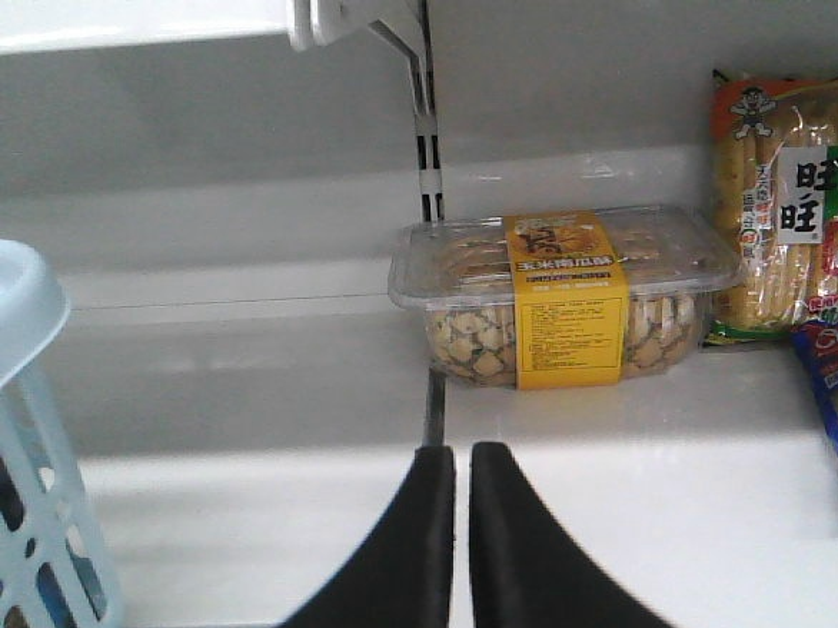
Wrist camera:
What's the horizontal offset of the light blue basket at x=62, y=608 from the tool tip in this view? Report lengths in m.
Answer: Left 0.153 m.
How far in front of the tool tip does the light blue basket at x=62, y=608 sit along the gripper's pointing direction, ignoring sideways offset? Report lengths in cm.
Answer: 11.7 cm.
